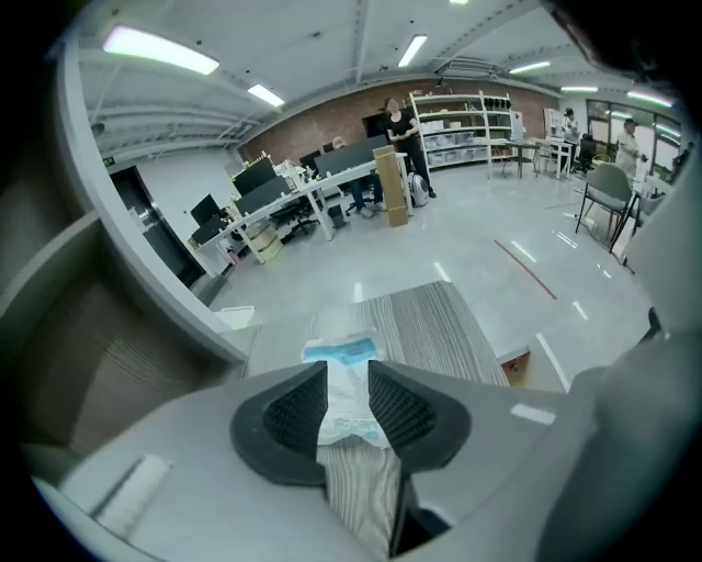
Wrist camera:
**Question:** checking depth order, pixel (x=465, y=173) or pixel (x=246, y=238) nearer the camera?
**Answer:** pixel (x=246, y=238)

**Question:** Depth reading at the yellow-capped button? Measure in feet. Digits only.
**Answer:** Can't see any yellow-capped button

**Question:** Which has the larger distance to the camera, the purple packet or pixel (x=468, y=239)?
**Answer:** Not in the image

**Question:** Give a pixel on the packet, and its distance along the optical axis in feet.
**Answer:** (x=344, y=355), 0.6 ft

